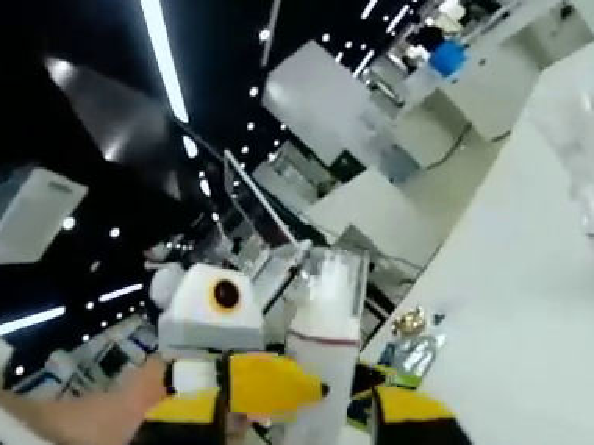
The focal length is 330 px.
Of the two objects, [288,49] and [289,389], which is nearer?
[289,389]

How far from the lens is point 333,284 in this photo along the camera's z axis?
0.14 metres

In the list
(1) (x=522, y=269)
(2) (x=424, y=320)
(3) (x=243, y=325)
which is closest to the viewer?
(3) (x=243, y=325)

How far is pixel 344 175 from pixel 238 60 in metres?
2.33

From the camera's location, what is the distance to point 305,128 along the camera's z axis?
4.87m

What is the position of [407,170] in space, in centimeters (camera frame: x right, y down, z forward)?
(149.1, -71.7, 425.1)

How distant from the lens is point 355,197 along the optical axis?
82.54 inches

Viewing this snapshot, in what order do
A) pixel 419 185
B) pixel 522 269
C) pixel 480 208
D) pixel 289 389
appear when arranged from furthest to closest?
pixel 419 185
pixel 480 208
pixel 522 269
pixel 289 389

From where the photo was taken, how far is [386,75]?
497.9 centimetres

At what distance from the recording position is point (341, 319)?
0.14 m

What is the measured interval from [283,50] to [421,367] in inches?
201.93

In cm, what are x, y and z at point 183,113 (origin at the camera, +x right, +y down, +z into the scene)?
(-132.0, -129.9, 353.9)

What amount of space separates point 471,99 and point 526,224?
271.7cm

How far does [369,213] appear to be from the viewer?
210.0 centimetres

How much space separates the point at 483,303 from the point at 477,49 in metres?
3.25

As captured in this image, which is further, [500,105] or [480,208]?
[500,105]

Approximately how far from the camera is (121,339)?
4.45m

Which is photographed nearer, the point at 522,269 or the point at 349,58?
the point at 522,269

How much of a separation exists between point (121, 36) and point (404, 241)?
105.06 inches

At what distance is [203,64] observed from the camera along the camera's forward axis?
3437 mm

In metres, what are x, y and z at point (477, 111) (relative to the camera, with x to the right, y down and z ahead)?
(1.661, -1.058, 2.589)

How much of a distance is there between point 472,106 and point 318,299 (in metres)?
3.14

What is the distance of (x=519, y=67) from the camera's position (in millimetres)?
1978
